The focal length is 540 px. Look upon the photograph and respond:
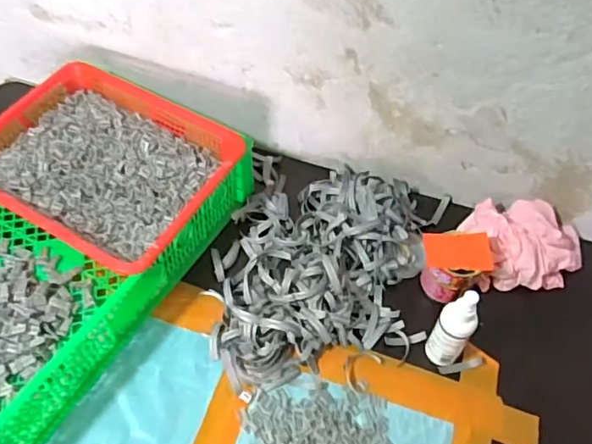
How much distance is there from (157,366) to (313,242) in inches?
9.58

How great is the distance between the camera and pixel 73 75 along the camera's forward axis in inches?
29.83

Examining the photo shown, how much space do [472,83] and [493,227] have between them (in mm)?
191

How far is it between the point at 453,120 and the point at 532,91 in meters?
0.10

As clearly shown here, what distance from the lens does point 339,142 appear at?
0.77 metres

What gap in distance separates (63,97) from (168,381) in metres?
0.42

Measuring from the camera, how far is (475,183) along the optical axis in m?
0.76

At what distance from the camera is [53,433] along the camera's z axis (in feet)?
1.92

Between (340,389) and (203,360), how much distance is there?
0.16 m

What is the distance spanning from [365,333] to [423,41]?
34.8cm

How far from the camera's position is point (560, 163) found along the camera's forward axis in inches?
26.60

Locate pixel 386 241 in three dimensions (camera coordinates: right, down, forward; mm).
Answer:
(117, 24, 697)

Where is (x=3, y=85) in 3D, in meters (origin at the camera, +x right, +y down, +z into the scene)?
(-0.490, -0.230, 0.913)

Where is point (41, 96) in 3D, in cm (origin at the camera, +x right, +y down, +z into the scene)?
(-35.2, -17.4, 75.1)

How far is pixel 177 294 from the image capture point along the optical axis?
0.68m

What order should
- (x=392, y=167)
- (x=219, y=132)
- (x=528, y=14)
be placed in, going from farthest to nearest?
(x=392, y=167) > (x=219, y=132) > (x=528, y=14)

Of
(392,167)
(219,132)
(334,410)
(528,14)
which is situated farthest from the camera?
(392,167)

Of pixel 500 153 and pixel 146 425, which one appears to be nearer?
pixel 146 425

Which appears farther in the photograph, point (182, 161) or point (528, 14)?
point (182, 161)

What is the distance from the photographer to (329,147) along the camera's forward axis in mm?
781

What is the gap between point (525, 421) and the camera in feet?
2.01

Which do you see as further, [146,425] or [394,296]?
[394,296]

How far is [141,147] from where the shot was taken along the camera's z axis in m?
0.71
